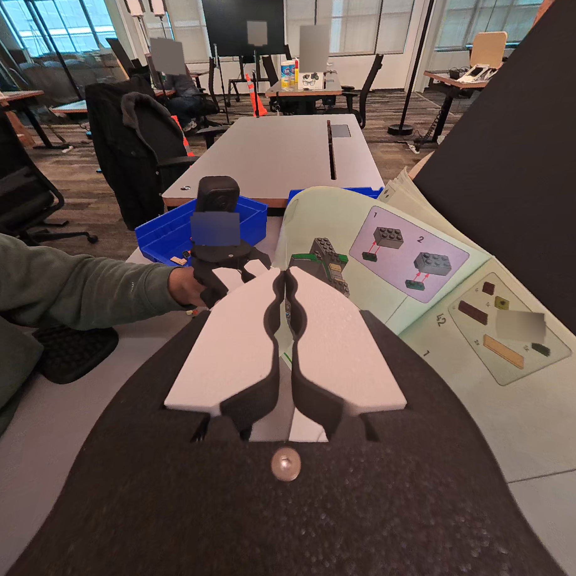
### What depth would a depth sensor at the camera report for the dark board seen at (506,148)? A rough figure will do. Answer in a sentence.
The distance from the camera to the dark board seen at (506,148) comes out to 160 millimeters.

### Estimate how far the blue bin seen at (167,236) lies from the booklet page seen at (408,278) in the physical scene. A rough figure will do. Answer in a sentence.
The booklet page seen at (408,278) and the blue bin seen at (167,236) are 682 millimeters apart.

### Depth comparison between the booklet page seen at (408,278) and the blue bin seen at (167,236): which is farther? Answer in a sentence.
Between the booklet page seen at (408,278) and the blue bin seen at (167,236), the one lying at greater depth is the blue bin.

### am i right that point (136,182) is further from camera than point (239,351)
Return a boolean.
True

### How far back from the lens is point (343,284)? A rough figure will do. Answer in a sentence.
In this image, the depth of point (343,284) is roughly 170 millimeters.

### Tell which is farther away: point (25,475) or point (479,241). Answer in a sentence.
Ranking point (25,475) and point (479,241) by depth, the farther comes out as point (25,475).

